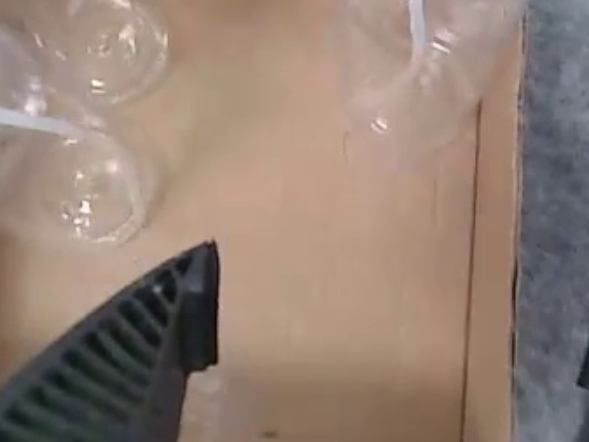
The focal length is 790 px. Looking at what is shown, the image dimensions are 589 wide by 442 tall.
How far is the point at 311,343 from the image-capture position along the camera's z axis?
237mm

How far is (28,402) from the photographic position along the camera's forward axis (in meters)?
0.100

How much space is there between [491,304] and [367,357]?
44 millimetres

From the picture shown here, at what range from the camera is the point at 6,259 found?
25.0cm

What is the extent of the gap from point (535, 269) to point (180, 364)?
0.144 meters

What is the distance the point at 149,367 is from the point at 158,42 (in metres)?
0.165

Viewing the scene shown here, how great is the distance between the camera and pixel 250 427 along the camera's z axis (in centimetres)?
23.8

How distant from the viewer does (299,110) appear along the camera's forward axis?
0.813ft

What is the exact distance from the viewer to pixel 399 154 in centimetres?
24.2

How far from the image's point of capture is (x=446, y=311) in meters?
0.237

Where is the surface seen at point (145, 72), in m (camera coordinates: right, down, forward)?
(-0.048, -0.048, 0.252)

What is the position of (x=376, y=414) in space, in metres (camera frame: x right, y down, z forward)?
(0.024, 0.056, 0.236)

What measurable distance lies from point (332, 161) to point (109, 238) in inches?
2.88

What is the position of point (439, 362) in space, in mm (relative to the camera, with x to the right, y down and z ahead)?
(42, 41, 236)

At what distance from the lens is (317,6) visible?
0.255 m

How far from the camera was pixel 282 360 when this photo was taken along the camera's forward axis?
238 mm

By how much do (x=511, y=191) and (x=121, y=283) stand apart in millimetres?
120

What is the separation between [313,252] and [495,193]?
57 millimetres
